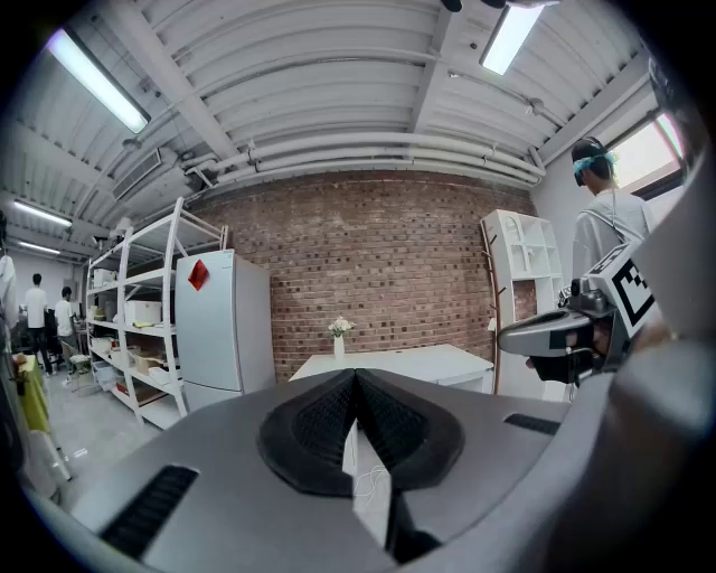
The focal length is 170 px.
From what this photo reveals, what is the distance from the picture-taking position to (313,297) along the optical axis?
56.46 inches

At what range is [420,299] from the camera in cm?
143.8

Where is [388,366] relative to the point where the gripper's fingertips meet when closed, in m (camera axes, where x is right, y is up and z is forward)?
(0.208, -0.467, 0.906)

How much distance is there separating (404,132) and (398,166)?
1.264 feet

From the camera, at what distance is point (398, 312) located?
142.4 cm

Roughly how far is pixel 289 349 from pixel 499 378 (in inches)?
73.37

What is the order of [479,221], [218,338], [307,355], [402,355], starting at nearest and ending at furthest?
1. [218,338]
2. [402,355]
3. [307,355]
4. [479,221]

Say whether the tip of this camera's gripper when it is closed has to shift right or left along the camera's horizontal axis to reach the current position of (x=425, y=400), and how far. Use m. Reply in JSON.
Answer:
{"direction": "right", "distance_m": 0.022}

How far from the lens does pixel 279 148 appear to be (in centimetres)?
114.3

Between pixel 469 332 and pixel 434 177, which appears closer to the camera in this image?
pixel 469 332

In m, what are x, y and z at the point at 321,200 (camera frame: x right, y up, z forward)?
(-0.329, 0.835, 1.533)

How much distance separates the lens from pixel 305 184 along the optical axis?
1.556 meters

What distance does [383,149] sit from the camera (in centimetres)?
130.2

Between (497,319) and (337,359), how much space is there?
1.264 m

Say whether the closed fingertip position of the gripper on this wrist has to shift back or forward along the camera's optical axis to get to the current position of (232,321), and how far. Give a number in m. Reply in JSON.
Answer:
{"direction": "forward", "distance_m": 0.712}

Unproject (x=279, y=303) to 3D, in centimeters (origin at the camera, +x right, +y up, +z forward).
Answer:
(-67.9, -16.0, 142.5)

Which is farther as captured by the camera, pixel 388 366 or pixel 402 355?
pixel 402 355

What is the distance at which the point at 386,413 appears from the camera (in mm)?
72

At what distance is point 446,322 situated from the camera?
141.5 centimetres

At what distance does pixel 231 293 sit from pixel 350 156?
59.49 inches

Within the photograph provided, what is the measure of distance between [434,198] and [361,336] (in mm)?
1559

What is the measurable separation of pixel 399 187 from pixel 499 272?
4.180ft

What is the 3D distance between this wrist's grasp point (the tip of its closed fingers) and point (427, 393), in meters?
0.051

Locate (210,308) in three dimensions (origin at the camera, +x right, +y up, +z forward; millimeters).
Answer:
(-853, -132, 815)

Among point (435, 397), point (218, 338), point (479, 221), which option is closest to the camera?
point (435, 397)

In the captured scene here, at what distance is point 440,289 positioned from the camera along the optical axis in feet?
4.756
